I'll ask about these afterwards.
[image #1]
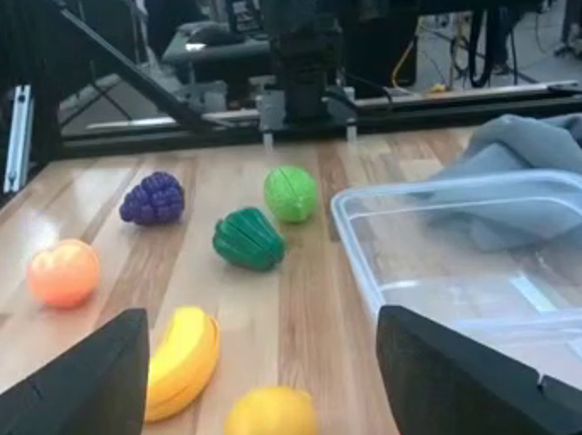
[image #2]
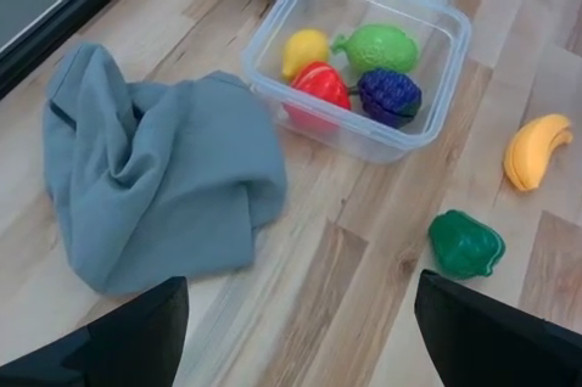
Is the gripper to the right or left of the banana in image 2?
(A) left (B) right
(A) left
